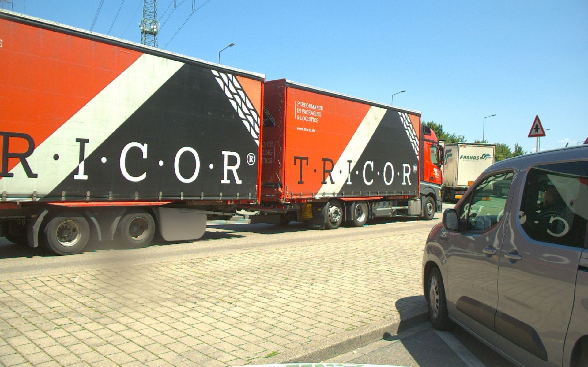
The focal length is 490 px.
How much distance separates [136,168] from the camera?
32.6 feet

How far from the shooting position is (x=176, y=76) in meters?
10.7

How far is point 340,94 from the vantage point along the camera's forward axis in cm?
1510

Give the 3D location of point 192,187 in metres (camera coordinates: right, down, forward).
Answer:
(-2.40, 0.16, 11.14)

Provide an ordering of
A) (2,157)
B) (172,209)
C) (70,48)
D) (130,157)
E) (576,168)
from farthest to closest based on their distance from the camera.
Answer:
(172,209) > (130,157) > (70,48) > (2,157) > (576,168)

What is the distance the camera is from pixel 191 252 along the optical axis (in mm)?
9863

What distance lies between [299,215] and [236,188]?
10.2 ft

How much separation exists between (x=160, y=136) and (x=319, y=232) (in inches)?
217

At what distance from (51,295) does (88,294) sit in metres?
0.43

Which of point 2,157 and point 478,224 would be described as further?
point 2,157

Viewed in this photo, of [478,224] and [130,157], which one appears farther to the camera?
[130,157]

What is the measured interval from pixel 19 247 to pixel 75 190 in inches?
51.1

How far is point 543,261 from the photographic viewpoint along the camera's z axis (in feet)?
10.8

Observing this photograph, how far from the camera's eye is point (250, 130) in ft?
40.5

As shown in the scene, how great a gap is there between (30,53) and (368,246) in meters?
7.15

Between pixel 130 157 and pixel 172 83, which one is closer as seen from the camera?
pixel 130 157

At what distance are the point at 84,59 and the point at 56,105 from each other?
3.32 feet

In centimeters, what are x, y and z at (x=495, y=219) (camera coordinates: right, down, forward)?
(178, 34, 449)

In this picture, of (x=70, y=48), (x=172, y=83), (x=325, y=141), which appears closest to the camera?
(x=70, y=48)

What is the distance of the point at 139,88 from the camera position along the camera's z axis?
999 centimetres

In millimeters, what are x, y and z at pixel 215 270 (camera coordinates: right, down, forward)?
(-1225, 1266, 7253)

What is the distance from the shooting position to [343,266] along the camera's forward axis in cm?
795

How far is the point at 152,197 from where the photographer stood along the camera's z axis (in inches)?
406
